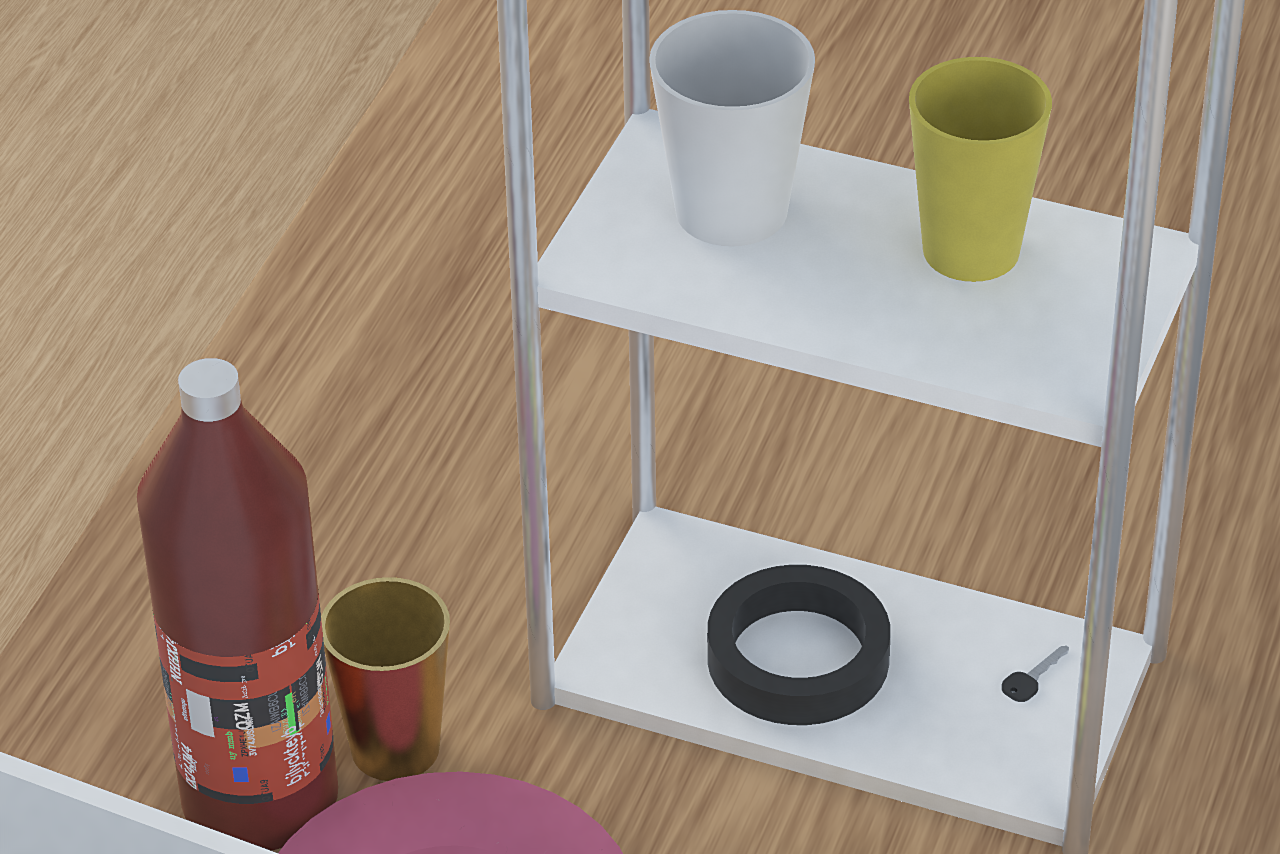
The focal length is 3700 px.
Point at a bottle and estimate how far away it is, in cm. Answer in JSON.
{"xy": [237, 617], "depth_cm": 191.2}
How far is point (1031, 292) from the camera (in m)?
1.894
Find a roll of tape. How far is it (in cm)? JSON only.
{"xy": [793, 692], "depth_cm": 206.7}
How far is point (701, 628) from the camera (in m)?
2.138
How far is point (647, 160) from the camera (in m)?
1.977
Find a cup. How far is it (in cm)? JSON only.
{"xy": [389, 673], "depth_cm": 199.9}
